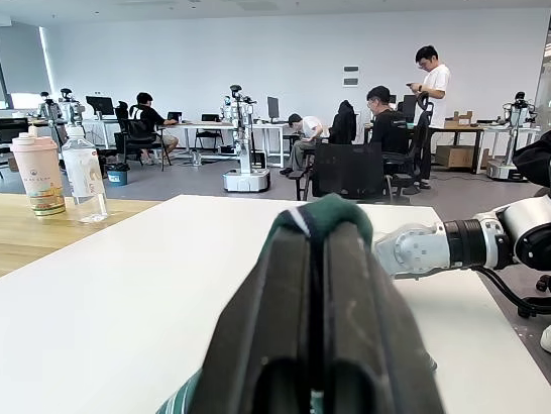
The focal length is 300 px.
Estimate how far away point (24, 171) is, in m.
0.67
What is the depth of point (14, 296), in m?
0.39
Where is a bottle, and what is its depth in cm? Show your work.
Position in the image: (80, 157)
Endpoints: (74, 126), (94, 221)
Apparent size = sqrt((94 - 74)^2 + (221 - 126)^2) = 97 px
Physical size: about 21.6 cm
Depth = focal length * physical size / apparent size = 300 * 21.6 / 97 = 66.8 cm
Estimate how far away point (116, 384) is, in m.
0.28
